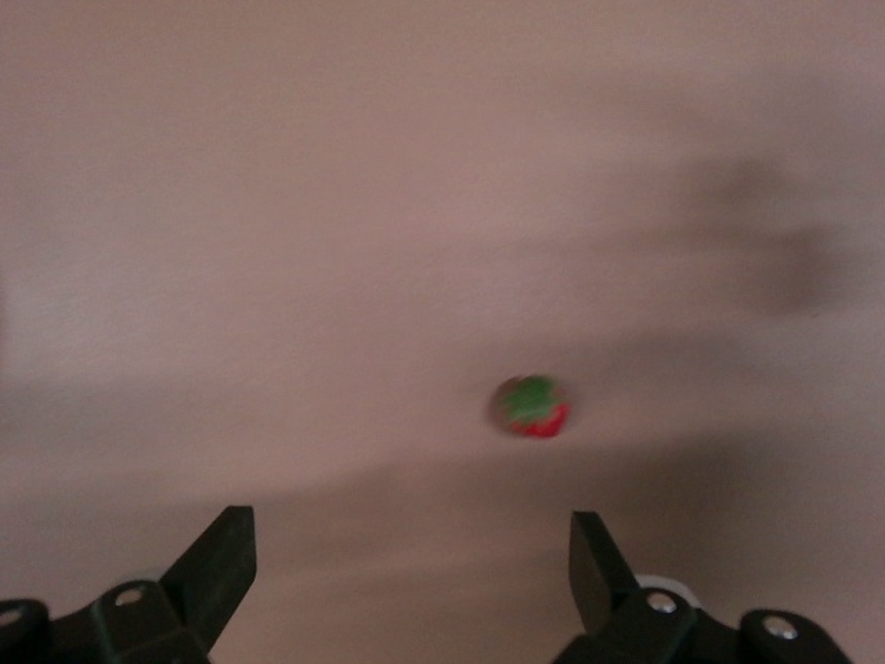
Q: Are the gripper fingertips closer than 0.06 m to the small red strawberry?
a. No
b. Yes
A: a.
